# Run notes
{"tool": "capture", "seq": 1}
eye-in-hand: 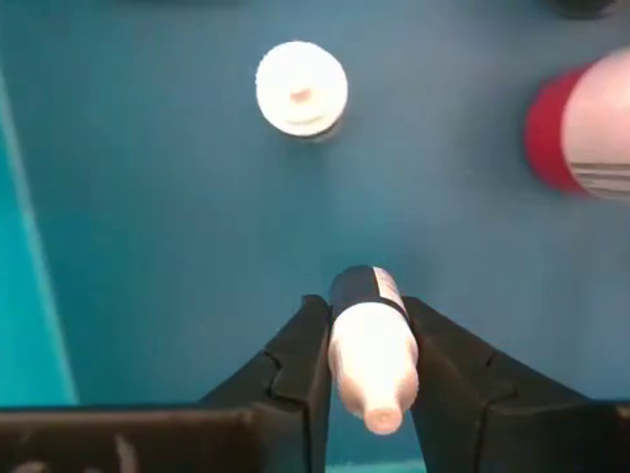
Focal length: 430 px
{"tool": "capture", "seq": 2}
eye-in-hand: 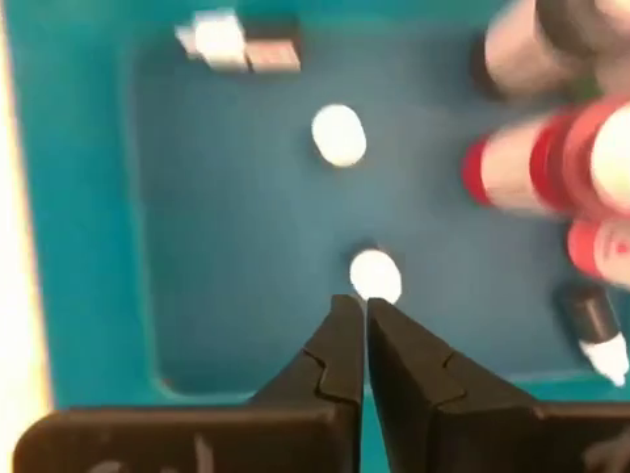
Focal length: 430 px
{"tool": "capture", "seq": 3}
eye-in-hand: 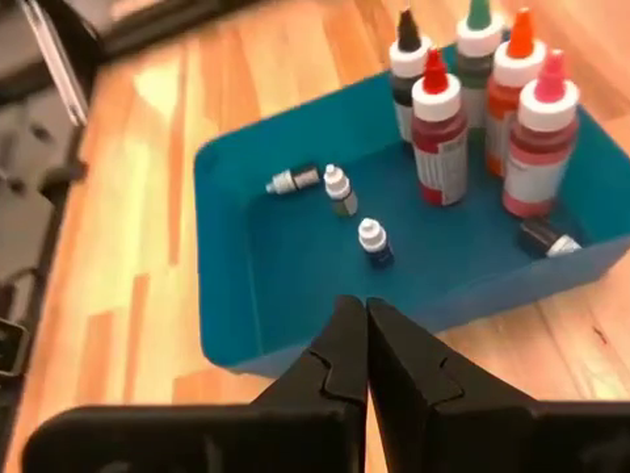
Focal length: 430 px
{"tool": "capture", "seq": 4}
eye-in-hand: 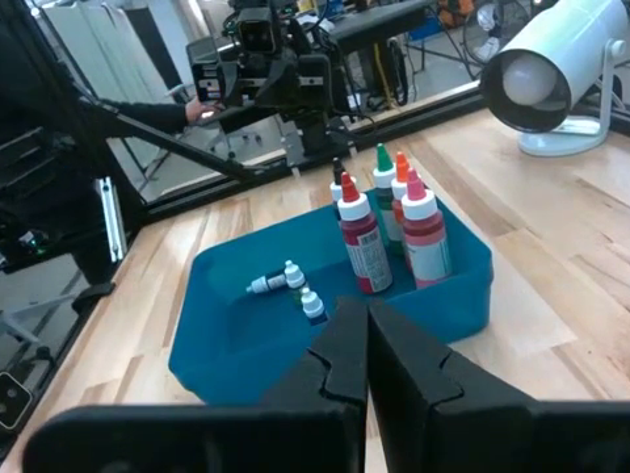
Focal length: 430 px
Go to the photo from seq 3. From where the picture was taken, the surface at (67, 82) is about 55.2 centimeters away.
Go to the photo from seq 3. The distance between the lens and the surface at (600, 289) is 25.5 centimeters.
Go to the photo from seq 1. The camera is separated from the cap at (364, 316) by 8.4 centimeters.
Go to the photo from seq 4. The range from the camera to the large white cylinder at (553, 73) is 46.9 centimeters.
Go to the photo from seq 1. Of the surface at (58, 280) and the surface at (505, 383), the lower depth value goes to the surface at (505, 383).
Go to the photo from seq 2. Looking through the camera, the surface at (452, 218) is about 19.5 centimeters away.
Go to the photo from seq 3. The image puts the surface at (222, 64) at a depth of 52.4 centimeters.
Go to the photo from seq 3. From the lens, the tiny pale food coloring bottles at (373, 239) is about 27.8 centimeters away.
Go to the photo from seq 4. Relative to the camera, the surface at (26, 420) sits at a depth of 42.3 centimeters.
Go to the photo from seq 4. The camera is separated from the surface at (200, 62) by 57.1 centimeters.
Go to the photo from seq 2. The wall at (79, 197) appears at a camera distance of 15.1 centimeters.
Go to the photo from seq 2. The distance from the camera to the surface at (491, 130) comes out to 18.9 centimeters.
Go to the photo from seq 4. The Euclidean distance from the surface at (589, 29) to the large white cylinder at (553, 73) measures 6.1 centimeters.
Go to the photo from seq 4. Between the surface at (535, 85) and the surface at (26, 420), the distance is 65.3 centimeters.
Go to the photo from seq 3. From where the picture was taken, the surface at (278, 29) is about 52.6 centimeters away.
